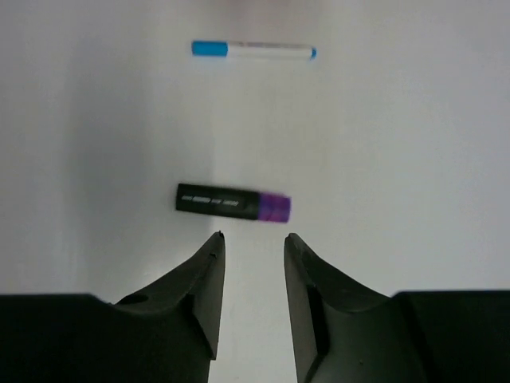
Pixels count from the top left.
the purple highlighter actual length = 10.5 centimetres.
